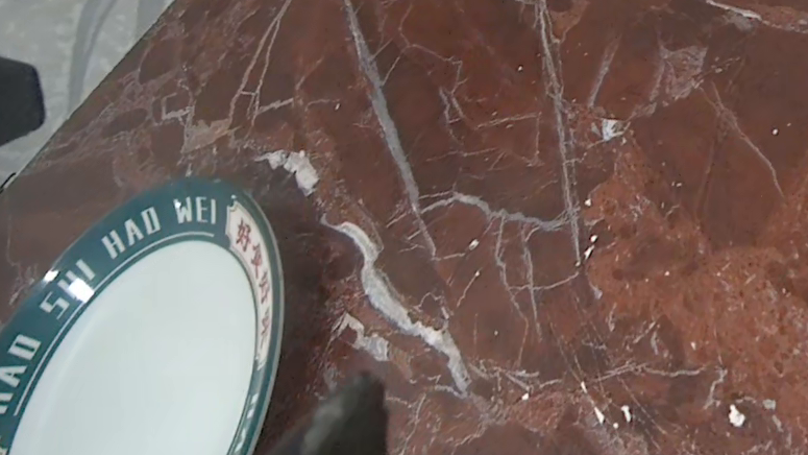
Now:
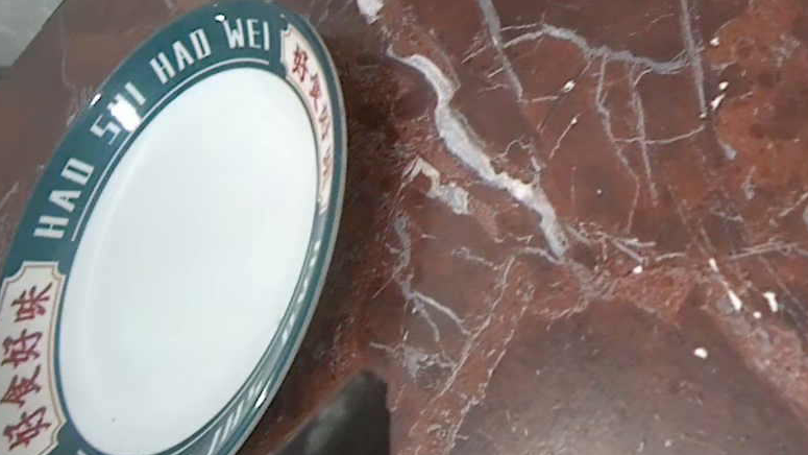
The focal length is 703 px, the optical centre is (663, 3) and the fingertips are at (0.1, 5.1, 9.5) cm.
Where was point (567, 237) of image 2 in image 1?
[469, 374]
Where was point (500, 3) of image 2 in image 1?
[419, 175]
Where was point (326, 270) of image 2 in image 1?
[262, 421]
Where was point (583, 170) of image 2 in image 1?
[483, 315]
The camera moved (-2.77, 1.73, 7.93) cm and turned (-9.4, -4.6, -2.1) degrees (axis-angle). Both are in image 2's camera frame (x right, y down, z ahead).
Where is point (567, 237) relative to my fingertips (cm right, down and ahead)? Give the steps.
In image 1: (469, 374)
Lens distortion: small
Without the rotation = (469, 374) rotated by (9.4, 4.6, 2.1) degrees = (529, 226)
Shift in x = 529 - 567 = -38 px
Pixels from centre = 529 - 663 = -134 px
Depth = (focal length · move right - pixels from centre · move ahead) / shift = (703 · (-2.77) - (-134) · 7.93) / (-38) = (-1947.31 - (-1062.62)) / (-38) = -884.69 / (-38) = 23.3 cm
Right of the camera ≈ -3.2 cm
Down from the camera ≈ 7.3 cm
From the fingertips = (right, down, depth) - fingertips = (-3.2, 7.3, 23.3) - (0.1, 5.1, 9.5) = (-3.3, 2.2, 13.8) cm
If I closed now, would that point be between the fingertips? no
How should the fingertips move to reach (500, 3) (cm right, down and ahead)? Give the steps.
In image 1: (419, 175)
Lens distortion: small, but non-square pixels can throw off triangulation
Depth by eye ≈ 29.2 cm
Right of the camera = (x - centre x) · depth / focal length = (500 - 663) · 29.2 / 703 = -6.8 cm
Down from the camera = (y - centre y) · depth / focal length = (3 - 3) · 29.2 / 703 = 0.0 cm
From the fingertips = (right, down, depth) - fingertips = (-6.8, 0.0, 29.2) - (0.1, 5.1, 9.5) = (-6.9, -5.1, 19.7) cm
If I closed now, would that point be between the fingertips? no
